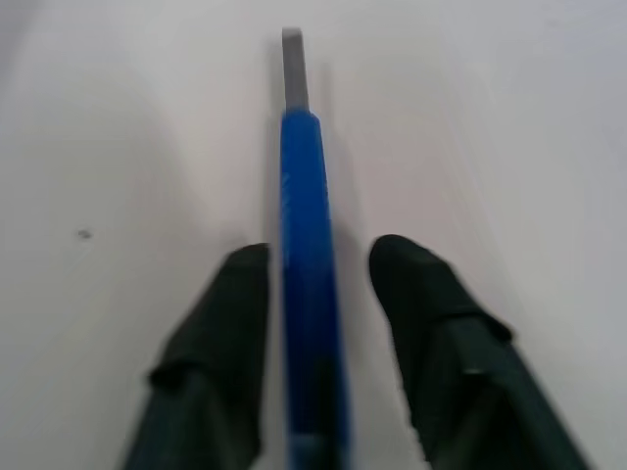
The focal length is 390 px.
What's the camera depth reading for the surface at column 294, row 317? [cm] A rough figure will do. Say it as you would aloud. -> Nine centimetres
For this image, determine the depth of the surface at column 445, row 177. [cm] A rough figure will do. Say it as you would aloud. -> Twelve centimetres
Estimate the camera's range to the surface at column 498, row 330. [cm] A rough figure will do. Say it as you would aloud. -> Six centimetres
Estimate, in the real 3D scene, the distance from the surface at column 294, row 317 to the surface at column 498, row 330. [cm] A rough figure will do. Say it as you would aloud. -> Four centimetres
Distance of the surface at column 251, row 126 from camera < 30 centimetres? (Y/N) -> Y
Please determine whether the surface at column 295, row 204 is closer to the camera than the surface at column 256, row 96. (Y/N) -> Y
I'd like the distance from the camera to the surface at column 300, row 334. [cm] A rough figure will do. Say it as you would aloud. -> Nine centimetres
